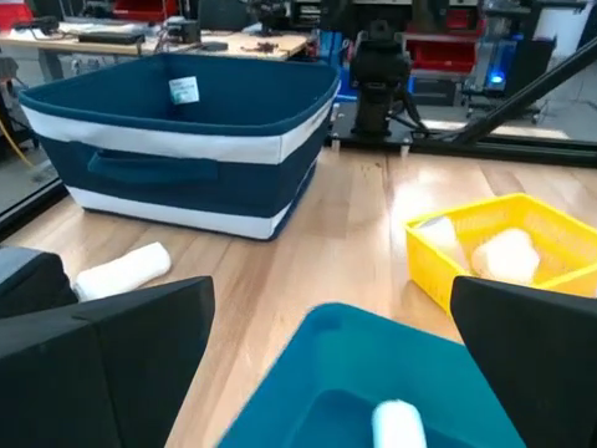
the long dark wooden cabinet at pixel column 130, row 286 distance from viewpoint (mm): no long dark wooden cabinet in this image
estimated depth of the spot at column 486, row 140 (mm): 633
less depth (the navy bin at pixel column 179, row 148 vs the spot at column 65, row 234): navy bin at pixel column 179, row 148
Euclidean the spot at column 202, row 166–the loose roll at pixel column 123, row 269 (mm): 111
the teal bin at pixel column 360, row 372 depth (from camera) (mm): 251
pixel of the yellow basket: column 521, row 249
